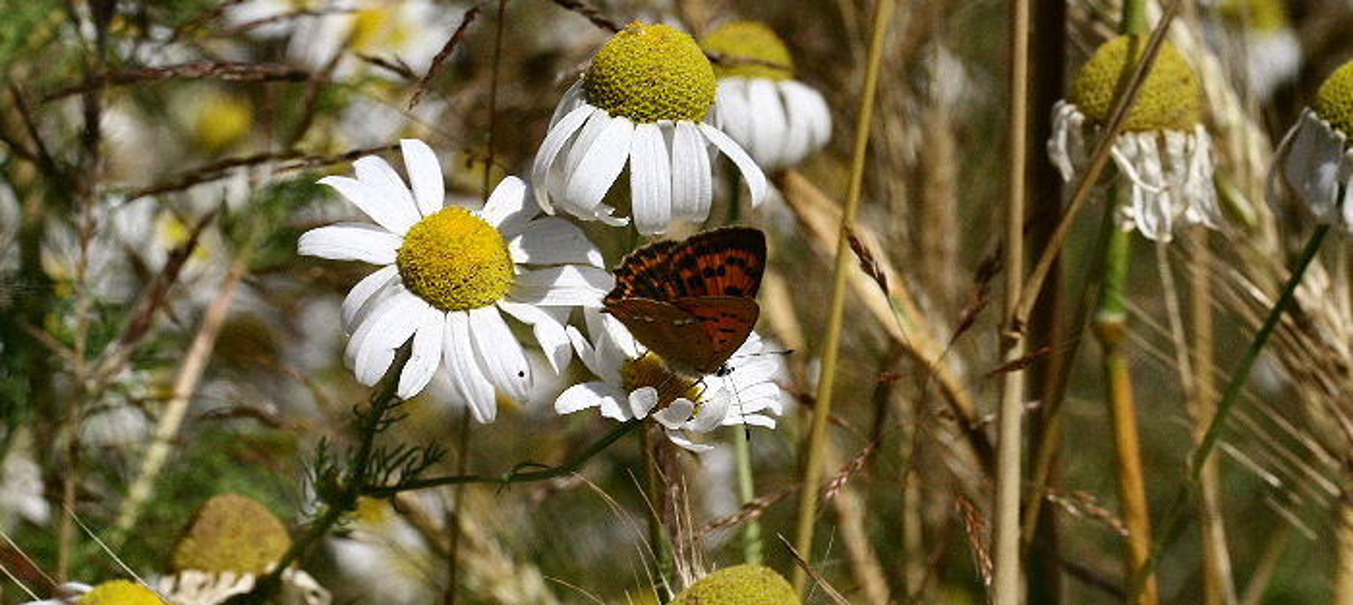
1. The drooping white petal at 650,180 — depth?
22.9 cm.
2. Which has the larger depth value, the thin stalk at 747,495 or the yellow disc floret at 650,76?
The thin stalk.
3. Is pixel 505,277 nearer the camera than pixel 1348,348, or is it the reverse?
Pixel 505,277.
4. Find the distance between the green flower stem at 513,472 and the butterfly at 690,296.
3.1 cm.
5. Need depth of the butterfly at 690,296 from the camera.
23.7 cm.
6. Please tell me the depth of the green flower stem at 513,472 as seen from the camera.
23.9 cm.
7. Is distance camera to pixel 675,258 smaller than 40 cm? (Y/N)
Y.
